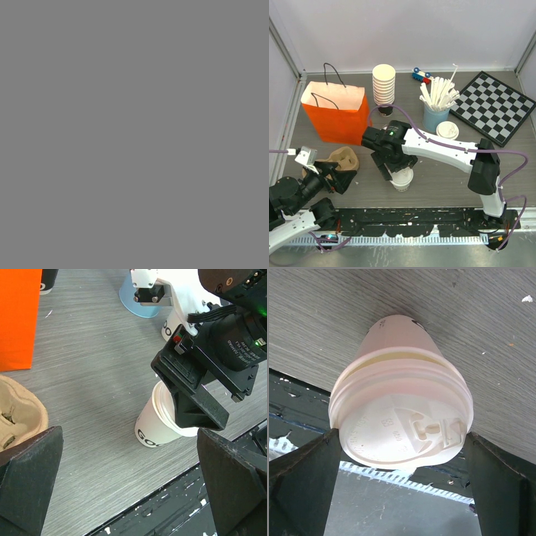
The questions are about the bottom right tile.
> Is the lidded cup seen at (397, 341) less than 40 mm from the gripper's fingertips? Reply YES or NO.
NO
